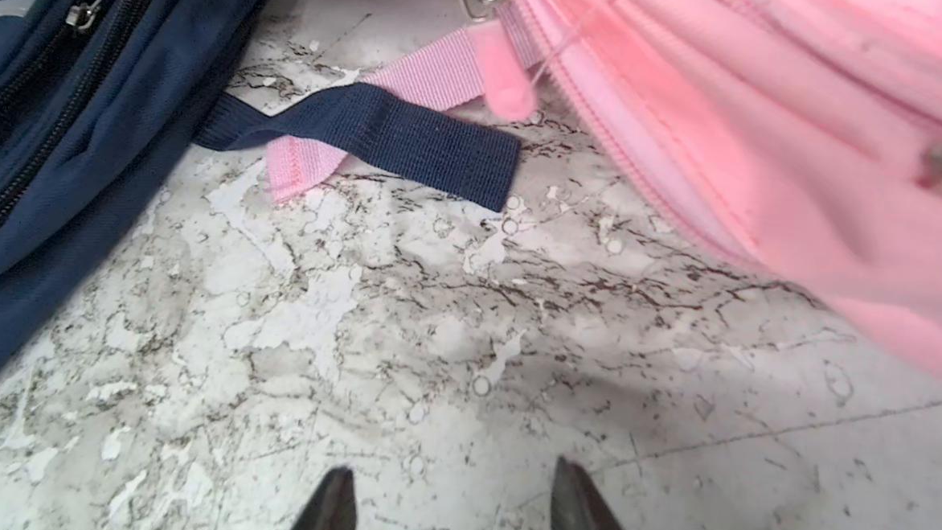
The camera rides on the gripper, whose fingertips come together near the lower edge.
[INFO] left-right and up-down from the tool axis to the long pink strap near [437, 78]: Left by 8 mm / up by 43 mm.
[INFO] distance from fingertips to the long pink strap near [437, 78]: 118 mm.
